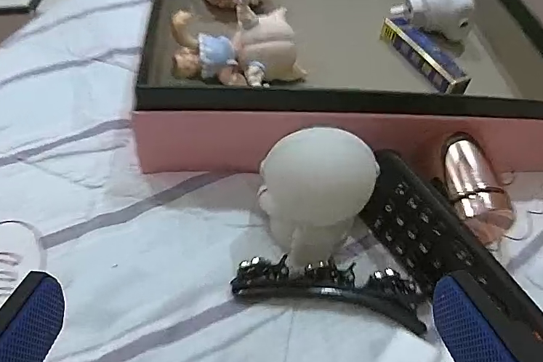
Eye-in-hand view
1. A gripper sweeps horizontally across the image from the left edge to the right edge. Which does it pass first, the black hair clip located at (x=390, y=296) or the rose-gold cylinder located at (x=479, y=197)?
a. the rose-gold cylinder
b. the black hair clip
b. the black hair clip
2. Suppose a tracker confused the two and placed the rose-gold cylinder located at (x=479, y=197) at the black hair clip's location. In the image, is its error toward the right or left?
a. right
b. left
b. left
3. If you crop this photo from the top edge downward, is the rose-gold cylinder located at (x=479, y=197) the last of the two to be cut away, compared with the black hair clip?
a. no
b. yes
a. no
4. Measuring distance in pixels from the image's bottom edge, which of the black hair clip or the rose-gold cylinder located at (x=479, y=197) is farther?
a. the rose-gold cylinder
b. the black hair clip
a. the rose-gold cylinder
